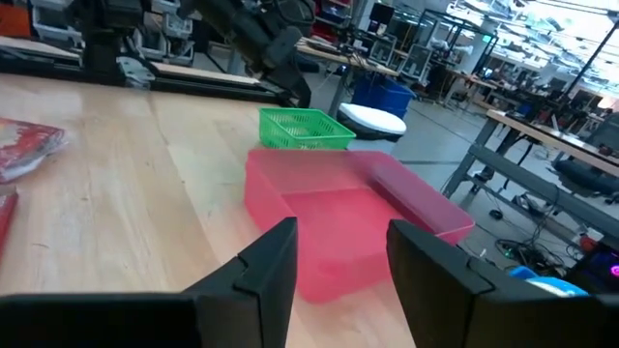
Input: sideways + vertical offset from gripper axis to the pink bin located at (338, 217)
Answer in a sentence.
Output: It's 2.6 cm right and 14.7 cm down in the gripper's frame.
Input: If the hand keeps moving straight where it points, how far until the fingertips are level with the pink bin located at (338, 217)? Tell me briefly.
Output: 28.5 cm more.
